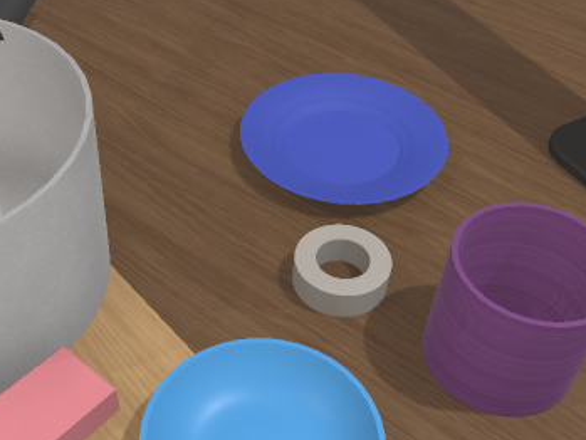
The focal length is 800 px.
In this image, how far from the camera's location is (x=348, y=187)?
536 millimetres

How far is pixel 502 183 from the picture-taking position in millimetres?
561

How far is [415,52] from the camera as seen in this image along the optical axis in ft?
2.201

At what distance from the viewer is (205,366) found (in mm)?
411

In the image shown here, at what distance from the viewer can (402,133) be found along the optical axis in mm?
583

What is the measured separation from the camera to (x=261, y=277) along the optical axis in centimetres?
48.5

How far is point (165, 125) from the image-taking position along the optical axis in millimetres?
585

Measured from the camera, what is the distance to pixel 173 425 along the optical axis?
1.287ft
